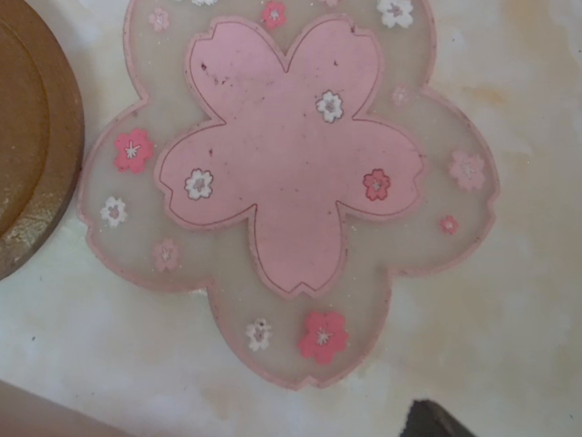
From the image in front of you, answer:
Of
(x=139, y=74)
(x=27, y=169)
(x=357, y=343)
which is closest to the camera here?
(x=27, y=169)

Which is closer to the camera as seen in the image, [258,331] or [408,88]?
[258,331]

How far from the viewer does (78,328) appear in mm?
150

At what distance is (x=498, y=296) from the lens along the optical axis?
19.8cm

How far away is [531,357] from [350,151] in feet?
0.316

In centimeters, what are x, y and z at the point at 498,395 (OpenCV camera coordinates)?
(7.1, 5.8, 19.6)

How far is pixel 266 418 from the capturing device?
0.169 m

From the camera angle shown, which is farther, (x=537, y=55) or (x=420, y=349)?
(x=537, y=55)

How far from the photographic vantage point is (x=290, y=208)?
174 millimetres

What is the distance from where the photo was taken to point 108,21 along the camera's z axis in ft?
0.512

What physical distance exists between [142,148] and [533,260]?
15.2 cm

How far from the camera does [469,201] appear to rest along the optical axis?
19.6cm

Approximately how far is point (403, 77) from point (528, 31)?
0.057 metres

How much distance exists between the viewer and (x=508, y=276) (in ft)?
0.654

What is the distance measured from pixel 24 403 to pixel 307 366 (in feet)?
0.322

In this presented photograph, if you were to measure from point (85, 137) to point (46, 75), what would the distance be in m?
0.024

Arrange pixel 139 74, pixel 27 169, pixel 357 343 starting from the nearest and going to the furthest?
pixel 27 169 < pixel 139 74 < pixel 357 343

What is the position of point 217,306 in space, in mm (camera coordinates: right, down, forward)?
(-27, 29, 165)

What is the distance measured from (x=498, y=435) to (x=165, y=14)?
187mm

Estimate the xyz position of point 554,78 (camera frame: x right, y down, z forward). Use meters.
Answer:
(0.101, -0.053, 0.210)

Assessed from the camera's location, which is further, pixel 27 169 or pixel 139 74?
pixel 139 74

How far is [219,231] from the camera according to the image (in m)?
0.166

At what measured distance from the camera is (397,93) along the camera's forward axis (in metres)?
0.188
